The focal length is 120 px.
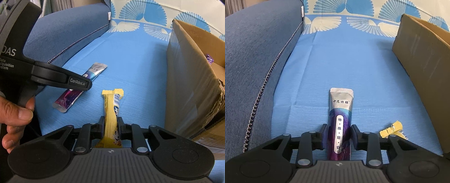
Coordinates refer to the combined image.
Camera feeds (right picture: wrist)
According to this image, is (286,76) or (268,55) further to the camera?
(286,76)

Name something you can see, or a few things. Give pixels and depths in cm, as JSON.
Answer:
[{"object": "yellow wrapped candy bar", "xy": [393, 129], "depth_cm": 15.5}, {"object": "brown cardboard box", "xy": [432, 68], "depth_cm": 17.1}, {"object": "dark blue upholstered armrest", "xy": [246, 63], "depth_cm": 13.0}, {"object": "blue cloth-covered seat", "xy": [359, 68], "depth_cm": 26.7}]

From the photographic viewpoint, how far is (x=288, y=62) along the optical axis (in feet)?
0.946

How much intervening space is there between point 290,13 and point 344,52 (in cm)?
21.2

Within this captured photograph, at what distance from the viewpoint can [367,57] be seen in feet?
0.984

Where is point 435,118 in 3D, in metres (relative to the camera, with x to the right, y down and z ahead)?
(0.182, 0.047, 0.164)

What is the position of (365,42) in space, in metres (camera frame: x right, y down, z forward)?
(0.091, -0.161, 0.362)

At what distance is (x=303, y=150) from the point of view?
0.069m

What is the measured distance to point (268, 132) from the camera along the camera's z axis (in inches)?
6.02

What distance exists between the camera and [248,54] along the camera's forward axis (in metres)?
0.134

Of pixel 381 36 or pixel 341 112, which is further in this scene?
pixel 381 36

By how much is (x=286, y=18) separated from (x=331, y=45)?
155 millimetres

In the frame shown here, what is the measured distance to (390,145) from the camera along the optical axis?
0.261 feet

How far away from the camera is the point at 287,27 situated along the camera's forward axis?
279mm

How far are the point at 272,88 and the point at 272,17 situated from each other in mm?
160

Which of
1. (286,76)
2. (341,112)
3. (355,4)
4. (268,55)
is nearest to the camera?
(341,112)

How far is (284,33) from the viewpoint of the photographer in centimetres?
26.0

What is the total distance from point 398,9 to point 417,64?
43.1cm
